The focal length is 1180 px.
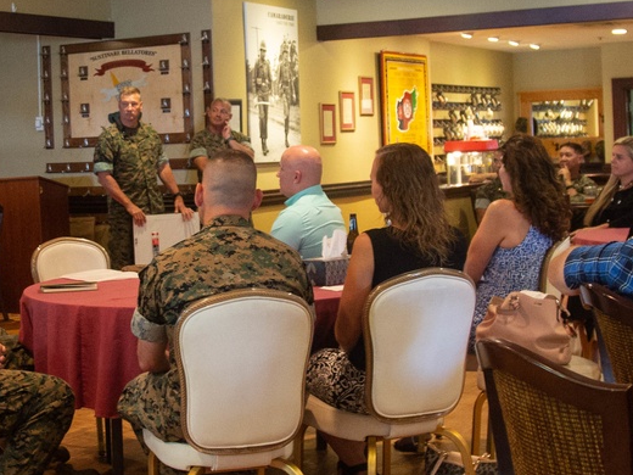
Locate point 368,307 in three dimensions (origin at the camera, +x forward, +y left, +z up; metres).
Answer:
(3.93, -0.17, -0.23)

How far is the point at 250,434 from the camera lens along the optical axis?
3.71 metres

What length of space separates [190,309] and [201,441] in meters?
0.43

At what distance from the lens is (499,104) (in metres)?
19.6

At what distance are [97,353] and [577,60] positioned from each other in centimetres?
1683

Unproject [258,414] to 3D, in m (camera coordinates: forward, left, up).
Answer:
(3.71, 0.18, -0.56)

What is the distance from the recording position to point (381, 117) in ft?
48.1

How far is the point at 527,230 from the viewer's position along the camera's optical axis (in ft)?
16.4

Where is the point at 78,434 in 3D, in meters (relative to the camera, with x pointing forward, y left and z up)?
(6.18, 1.24, -1.03)

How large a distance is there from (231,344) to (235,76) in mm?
8122

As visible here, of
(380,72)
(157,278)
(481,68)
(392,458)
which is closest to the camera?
(157,278)

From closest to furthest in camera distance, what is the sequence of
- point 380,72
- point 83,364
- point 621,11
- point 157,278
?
1. point 157,278
2. point 83,364
3. point 621,11
4. point 380,72

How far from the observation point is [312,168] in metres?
5.14

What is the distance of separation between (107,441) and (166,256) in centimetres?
206

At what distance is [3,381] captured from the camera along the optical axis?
4134 mm

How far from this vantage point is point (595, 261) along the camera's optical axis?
2.61 metres

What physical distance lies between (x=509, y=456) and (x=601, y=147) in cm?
1833

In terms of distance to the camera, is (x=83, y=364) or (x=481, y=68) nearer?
(x=83, y=364)

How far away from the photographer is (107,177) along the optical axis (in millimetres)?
8666

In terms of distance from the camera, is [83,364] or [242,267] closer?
[242,267]

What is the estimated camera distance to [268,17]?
12.0m

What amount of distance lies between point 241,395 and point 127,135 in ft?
17.8

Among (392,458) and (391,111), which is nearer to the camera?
(392,458)
